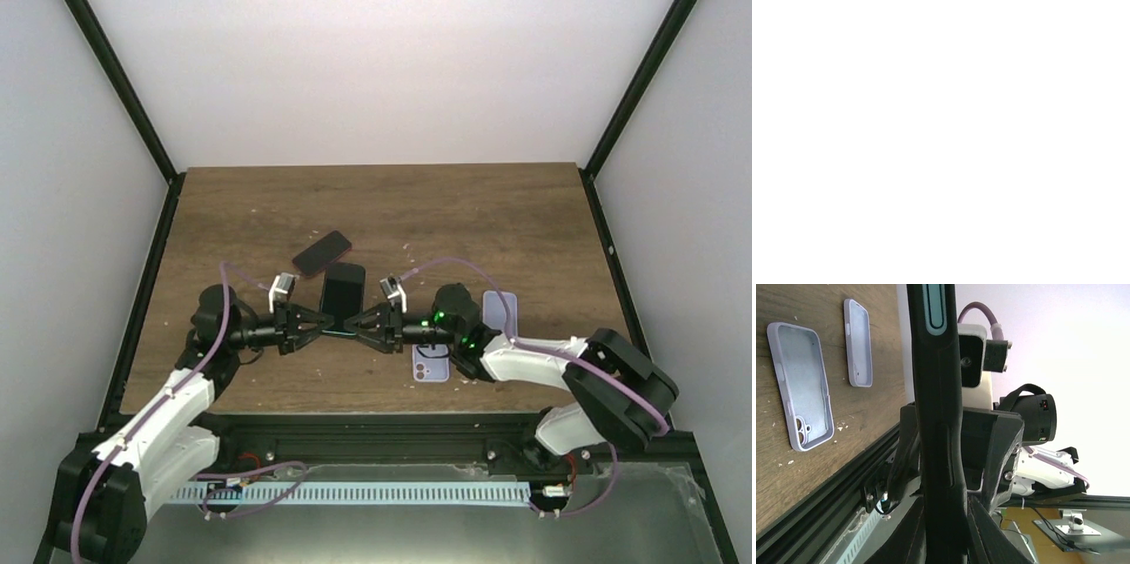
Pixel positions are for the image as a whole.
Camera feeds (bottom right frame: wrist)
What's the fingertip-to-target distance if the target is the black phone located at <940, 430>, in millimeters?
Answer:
roughly 41mm
